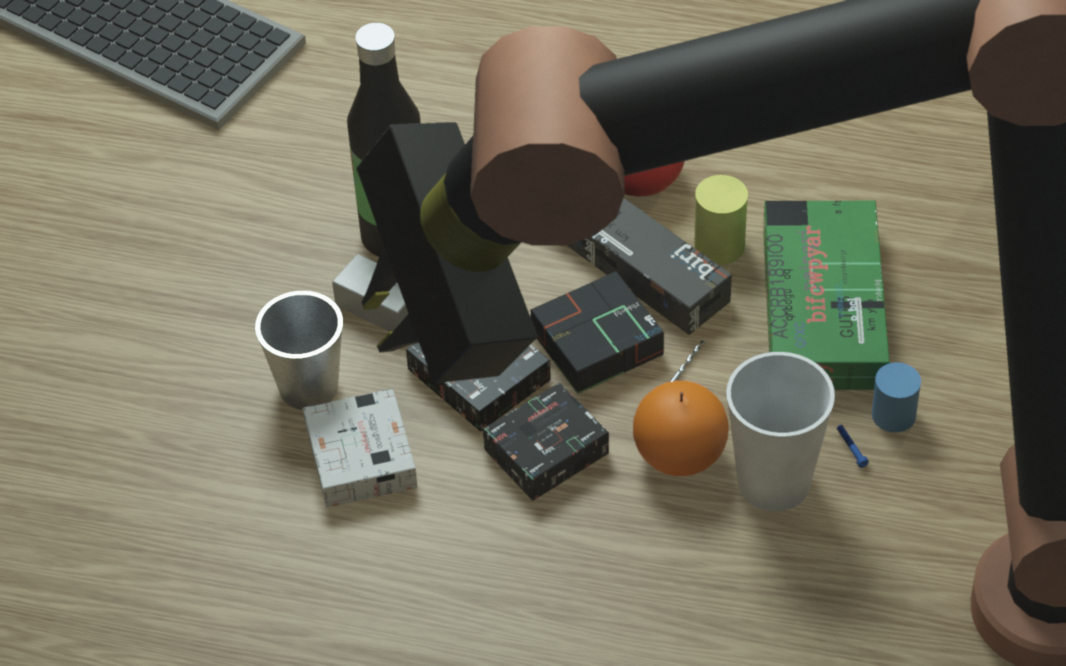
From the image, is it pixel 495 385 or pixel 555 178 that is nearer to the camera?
pixel 555 178

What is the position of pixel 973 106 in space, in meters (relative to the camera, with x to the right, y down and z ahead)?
(0.389, -0.200, 2.278)

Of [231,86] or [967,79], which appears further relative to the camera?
[231,86]

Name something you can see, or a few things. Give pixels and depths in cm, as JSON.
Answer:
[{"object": "box", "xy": [826, 287], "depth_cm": 210.2}]

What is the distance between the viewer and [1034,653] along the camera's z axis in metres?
1.882

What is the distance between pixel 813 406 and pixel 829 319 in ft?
0.415

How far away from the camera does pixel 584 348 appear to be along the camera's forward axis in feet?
6.810

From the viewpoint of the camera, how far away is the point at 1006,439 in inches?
80.41

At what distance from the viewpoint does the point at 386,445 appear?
2.023 m

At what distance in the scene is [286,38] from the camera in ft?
7.670

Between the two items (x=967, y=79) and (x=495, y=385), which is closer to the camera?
(x=967, y=79)

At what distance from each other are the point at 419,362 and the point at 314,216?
21.0cm

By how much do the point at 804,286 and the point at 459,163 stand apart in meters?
0.628

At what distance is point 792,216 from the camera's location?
2.153 metres

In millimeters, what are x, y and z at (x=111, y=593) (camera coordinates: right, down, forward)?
(-323, 199, 1973)

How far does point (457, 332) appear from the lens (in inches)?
61.66

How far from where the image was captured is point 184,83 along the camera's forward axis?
2301 mm

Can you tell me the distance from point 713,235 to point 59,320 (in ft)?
1.803
